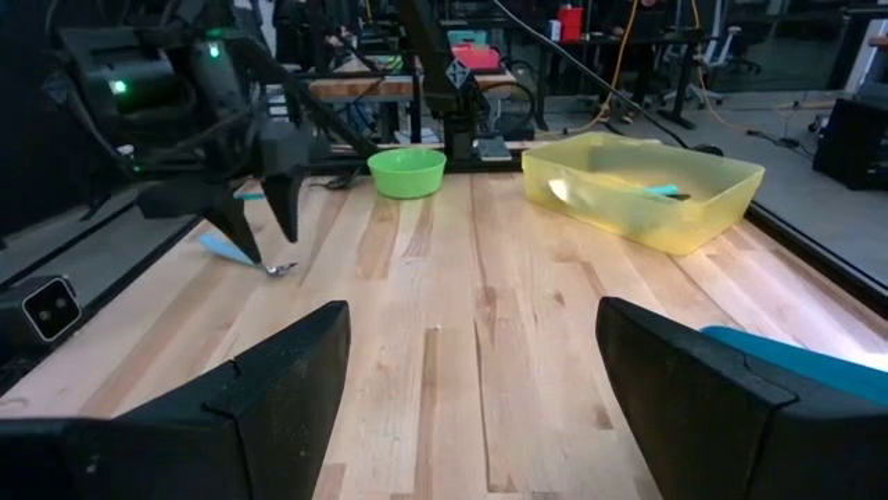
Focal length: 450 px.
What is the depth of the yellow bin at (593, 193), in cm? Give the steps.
Real size ≈ 27.3 cm
Opposite edges: (523, 168), (743, 215)
Size in pixels = √((743 − 523)² + (215 − 168)²) = 225 px
Distance from the camera = focal length × real size / size in pixels = 450 × 27.3 / 225 = 54.6 cm
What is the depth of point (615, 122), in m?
3.868
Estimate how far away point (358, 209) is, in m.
0.642
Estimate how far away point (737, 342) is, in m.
0.273
